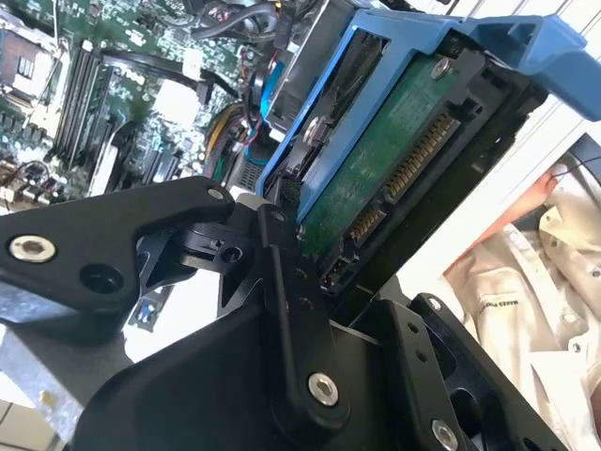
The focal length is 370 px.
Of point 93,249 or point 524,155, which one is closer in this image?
point 93,249

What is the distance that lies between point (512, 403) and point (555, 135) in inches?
19.14

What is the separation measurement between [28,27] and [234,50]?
205mm

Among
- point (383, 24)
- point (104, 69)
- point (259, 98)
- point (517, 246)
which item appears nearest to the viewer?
point (383, 24)

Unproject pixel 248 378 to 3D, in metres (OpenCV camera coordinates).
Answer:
(-0.009, 0.028, 0.067)

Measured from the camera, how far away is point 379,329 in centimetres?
9.8

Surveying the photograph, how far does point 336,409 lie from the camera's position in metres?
0.062

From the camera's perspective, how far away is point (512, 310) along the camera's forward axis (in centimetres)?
64.6

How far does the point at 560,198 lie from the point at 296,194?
0.816 meters

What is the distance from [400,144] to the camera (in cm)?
9.9

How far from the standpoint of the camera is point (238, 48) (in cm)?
39.0

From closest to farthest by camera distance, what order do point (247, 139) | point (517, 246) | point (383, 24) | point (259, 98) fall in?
point (383, 24) → point (259, 98) → point (247, 139) → point (517, 246)

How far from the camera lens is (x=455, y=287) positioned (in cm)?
70.9

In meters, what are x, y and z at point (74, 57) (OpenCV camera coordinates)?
(-0.237, -0.176, 0.388)

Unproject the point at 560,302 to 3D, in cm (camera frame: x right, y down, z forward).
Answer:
(44.4, 13.2, 62.6)

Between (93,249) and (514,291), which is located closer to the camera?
(93,249)

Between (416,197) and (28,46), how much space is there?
1.515 feet

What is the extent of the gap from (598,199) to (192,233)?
3.077 feet

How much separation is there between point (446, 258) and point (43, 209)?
567 mm

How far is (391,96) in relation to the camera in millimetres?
112

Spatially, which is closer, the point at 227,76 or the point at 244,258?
the point at 244,258

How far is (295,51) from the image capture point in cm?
32.0

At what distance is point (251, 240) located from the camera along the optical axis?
10.7 cm
